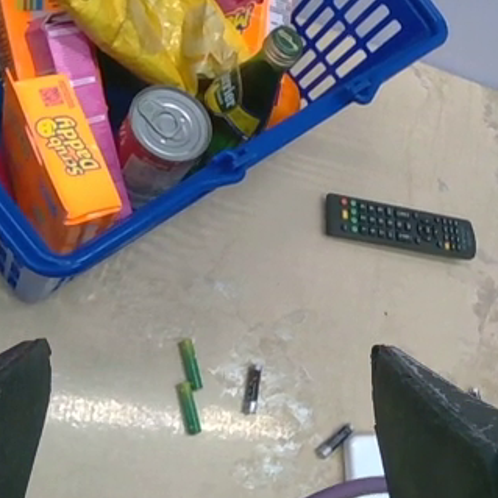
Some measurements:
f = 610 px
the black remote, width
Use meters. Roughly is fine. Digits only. 0.04
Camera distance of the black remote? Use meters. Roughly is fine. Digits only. 0.64
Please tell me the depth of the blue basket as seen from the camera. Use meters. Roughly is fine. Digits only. 0.53
